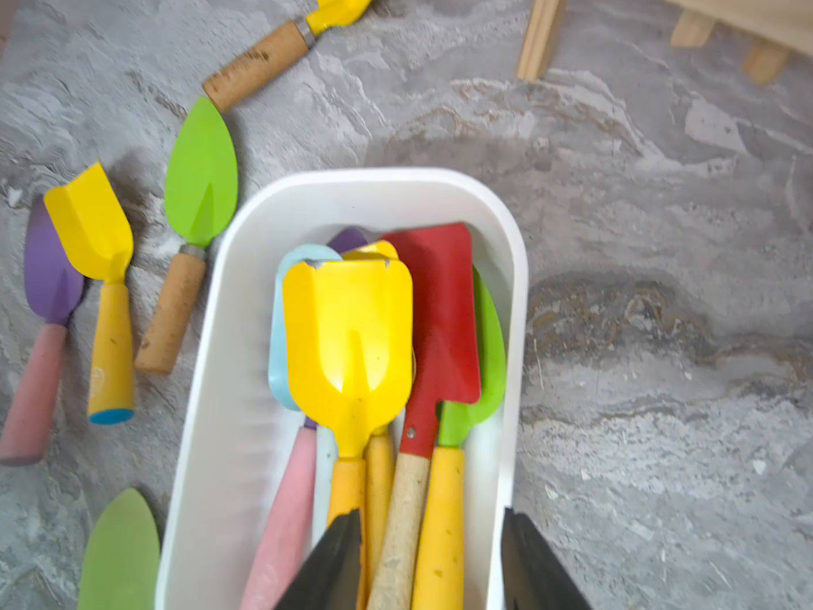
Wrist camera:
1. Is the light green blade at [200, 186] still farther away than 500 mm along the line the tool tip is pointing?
no
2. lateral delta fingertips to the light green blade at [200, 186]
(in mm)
left by 182 mm
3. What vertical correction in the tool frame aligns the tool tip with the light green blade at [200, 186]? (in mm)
up by 36 mm
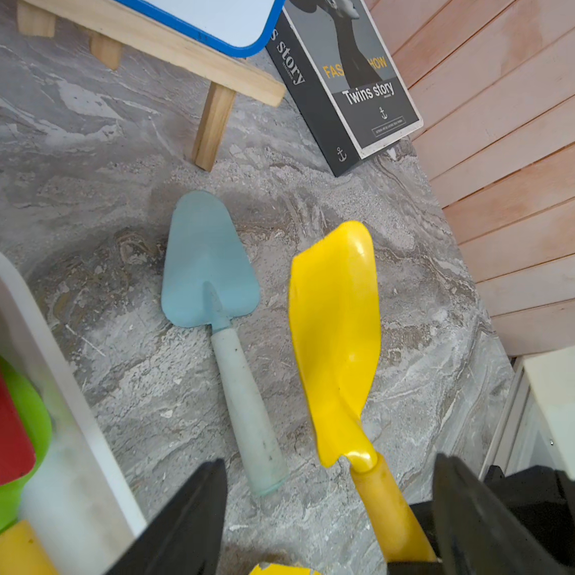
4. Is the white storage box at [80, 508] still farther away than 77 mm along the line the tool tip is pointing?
no
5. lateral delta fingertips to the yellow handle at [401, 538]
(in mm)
right by 32 mm
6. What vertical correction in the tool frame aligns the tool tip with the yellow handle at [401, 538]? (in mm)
down by 80 mm
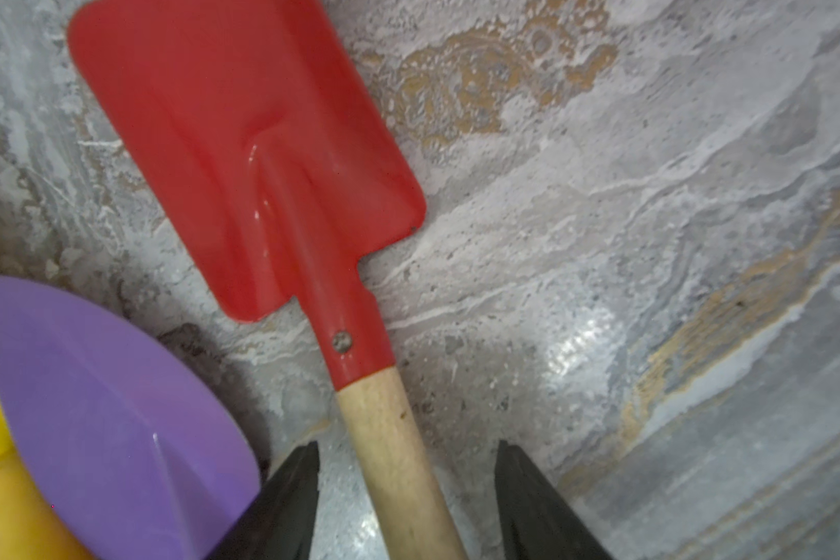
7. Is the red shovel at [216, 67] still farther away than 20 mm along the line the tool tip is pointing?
yes
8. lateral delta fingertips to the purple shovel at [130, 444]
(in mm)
left by 92 mm
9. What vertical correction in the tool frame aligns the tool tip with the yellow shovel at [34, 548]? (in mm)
down by 38 mm
